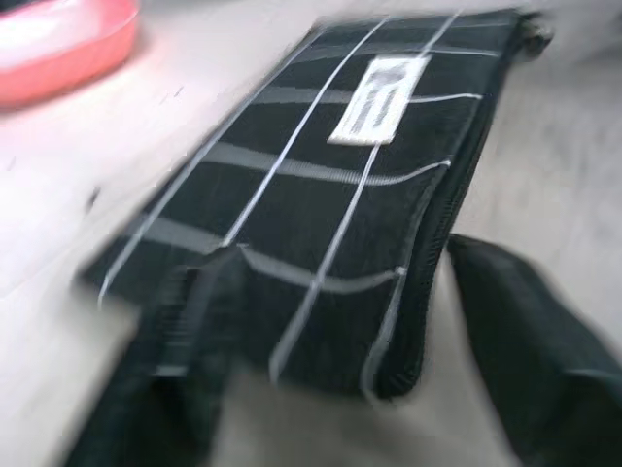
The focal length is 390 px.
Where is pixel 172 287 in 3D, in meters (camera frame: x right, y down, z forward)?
(-0.026, 0.011, 0.073)

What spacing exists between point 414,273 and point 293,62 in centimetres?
14.3

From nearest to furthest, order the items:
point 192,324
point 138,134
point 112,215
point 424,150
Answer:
1. point 192,324
2. point 424,150
3. point 112,215
4. point 138,134

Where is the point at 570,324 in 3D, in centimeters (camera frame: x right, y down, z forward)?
(4.4, 1.6, 6.4)

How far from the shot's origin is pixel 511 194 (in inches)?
5.42

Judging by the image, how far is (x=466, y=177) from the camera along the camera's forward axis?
0.408 feet

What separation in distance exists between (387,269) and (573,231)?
73 millimetres

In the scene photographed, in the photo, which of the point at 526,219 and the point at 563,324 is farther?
the point at 526,219

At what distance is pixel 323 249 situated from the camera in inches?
4.27

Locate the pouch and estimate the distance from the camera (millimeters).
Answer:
(321, 186), 126 millimeters

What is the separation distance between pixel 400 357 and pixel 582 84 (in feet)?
0.540

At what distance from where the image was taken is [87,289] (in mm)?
130

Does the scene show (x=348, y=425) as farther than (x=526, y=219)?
No

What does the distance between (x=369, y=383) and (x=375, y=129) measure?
8.8cm

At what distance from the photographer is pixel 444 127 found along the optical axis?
0.129 m

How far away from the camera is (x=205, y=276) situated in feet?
0.253

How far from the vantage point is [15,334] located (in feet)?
0.447

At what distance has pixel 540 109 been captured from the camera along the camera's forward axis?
16.5cm
